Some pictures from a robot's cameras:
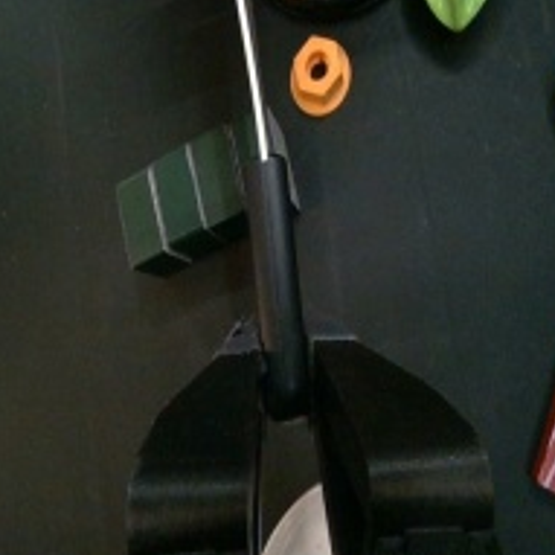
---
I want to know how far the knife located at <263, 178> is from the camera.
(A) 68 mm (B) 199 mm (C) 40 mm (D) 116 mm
D
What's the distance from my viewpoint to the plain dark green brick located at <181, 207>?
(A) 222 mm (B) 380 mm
A
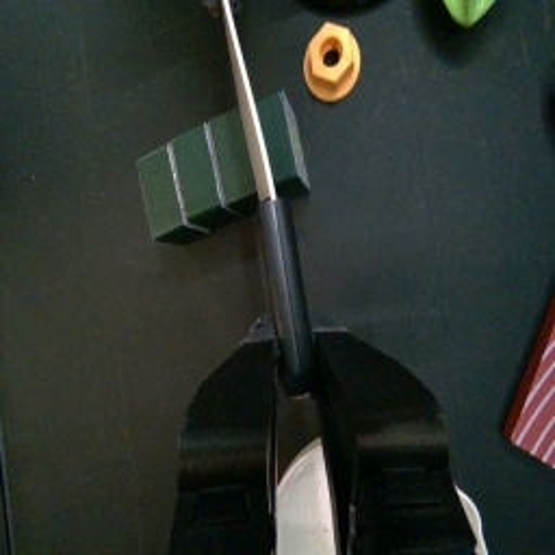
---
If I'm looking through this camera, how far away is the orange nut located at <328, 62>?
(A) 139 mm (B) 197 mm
B
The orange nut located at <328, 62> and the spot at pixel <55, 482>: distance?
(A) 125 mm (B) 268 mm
B
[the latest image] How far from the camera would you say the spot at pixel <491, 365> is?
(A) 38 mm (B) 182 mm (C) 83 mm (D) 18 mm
B
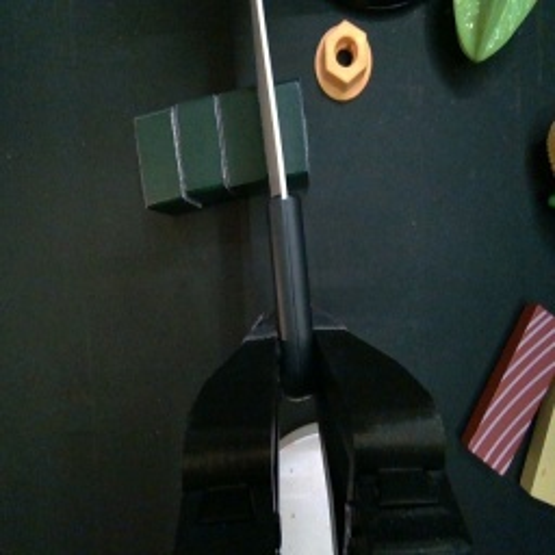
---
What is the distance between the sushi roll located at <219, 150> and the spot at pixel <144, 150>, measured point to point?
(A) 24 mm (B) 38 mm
B
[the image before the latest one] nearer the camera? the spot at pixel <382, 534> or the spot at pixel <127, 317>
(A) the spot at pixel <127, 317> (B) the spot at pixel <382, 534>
B
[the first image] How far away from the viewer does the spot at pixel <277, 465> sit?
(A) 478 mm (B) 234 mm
B
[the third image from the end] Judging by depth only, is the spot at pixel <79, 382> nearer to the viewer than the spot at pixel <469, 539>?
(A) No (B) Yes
A
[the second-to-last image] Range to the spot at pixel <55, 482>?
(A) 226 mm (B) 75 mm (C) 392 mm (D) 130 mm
A
